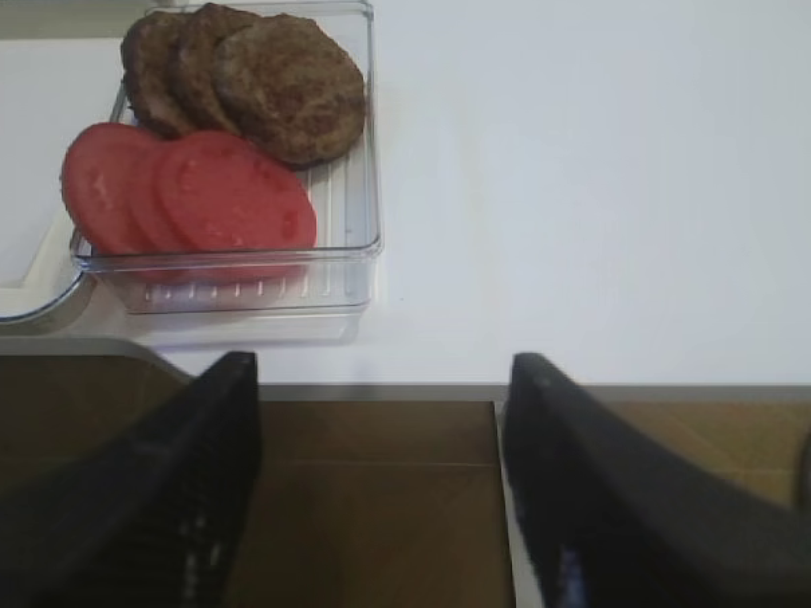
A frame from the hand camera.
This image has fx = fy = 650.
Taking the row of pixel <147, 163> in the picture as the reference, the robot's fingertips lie below it.
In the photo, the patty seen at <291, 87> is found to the left of the gripper.
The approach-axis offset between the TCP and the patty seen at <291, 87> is 264 millimeters.
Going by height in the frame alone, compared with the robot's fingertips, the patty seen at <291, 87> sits higher.
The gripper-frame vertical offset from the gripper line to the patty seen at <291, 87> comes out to 26 millimeters up.
